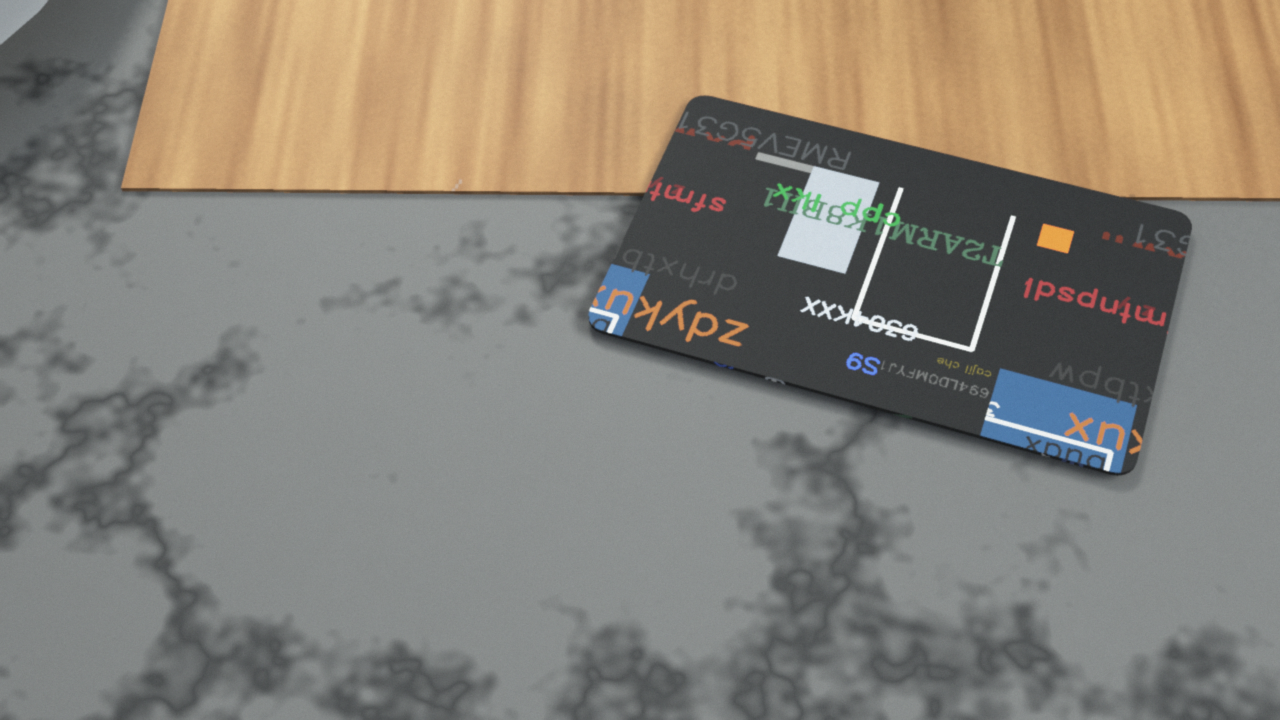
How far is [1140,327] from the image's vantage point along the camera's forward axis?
28.8 cm

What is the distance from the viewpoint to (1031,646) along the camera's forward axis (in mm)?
257

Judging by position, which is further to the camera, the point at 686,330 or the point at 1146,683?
the point at 686,330

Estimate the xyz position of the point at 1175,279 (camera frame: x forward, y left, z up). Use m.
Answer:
(0.294, -0.085, 0.013)

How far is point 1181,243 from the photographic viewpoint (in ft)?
0.98

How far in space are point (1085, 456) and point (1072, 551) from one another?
16mm

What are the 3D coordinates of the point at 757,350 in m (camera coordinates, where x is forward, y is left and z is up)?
(0.286, -0.018, 0.001)

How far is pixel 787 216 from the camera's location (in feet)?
0.99

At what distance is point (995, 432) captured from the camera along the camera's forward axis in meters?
0.28

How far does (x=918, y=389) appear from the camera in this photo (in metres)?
0.28

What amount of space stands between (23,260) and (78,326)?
0.02 meters

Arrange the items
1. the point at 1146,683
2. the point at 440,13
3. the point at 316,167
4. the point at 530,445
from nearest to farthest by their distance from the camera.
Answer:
the point at 1146,683
the point at 530,445
the point at 316,167
the point at 440,13

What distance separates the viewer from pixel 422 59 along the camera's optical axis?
0.33 m

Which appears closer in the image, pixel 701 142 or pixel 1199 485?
pixel 1199 485

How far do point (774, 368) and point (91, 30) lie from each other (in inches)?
5.58

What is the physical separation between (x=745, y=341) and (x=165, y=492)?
0.09m

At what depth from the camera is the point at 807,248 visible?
29.8cm

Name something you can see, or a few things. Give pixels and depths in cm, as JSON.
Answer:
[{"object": "card", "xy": [902, 281], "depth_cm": 29.4}]
